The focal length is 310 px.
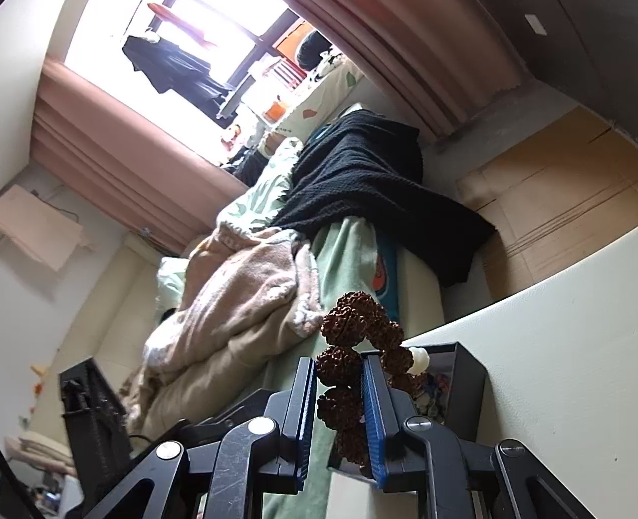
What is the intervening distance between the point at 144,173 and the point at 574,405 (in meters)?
2.179

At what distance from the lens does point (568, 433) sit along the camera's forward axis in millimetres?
131

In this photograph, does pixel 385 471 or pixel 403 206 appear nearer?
pixel 385 471

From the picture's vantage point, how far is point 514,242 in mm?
764

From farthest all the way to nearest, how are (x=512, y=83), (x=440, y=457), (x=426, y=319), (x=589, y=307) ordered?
(x=512, y=83) → (x=426, y=319) → (x=589, y=307) → (x=440, y=457)

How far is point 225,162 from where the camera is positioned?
226.4cm

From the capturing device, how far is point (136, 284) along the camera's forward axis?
2081 millimetres

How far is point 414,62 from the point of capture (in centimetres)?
110.4

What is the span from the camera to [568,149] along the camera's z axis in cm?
73.2

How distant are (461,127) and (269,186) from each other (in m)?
0.981

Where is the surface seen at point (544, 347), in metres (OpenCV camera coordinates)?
(0.177, 0.065, 0.187)

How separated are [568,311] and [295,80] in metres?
2.320

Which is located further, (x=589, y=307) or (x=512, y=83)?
(x=512, y=83)

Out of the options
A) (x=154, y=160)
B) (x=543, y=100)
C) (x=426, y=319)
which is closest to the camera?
(x=426, y=319)

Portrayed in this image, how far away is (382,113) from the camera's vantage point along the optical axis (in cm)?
135.5

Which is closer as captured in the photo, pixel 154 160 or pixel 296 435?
pixel 296 435

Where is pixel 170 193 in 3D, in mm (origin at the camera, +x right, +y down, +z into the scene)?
(-983, -454, 1841)

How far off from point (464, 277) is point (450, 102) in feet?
2.911

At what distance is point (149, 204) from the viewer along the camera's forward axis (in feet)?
6.341

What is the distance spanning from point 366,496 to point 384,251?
531 millimetres

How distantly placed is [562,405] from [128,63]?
2851 mm

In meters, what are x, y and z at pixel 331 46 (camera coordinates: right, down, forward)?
(0.048, -1.093, 1.301)

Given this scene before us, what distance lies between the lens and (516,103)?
3.539 ft
